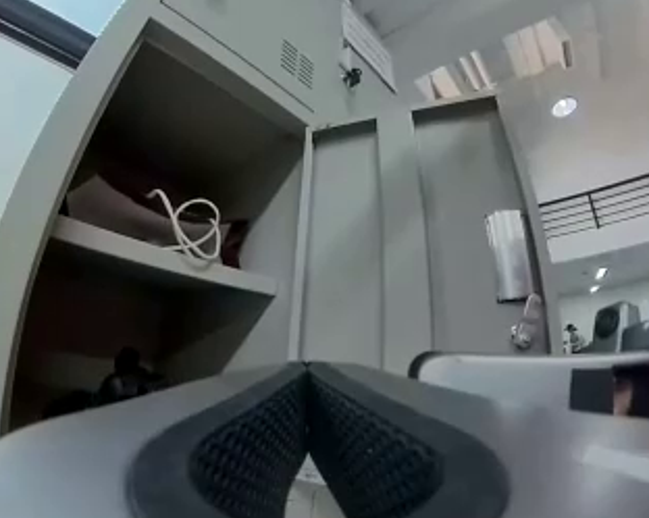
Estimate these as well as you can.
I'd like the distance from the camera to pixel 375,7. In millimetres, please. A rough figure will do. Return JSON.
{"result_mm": 1470}

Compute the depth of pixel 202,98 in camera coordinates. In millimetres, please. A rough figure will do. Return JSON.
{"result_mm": 338}

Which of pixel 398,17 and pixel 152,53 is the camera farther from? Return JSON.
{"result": "pixel 398,17"}

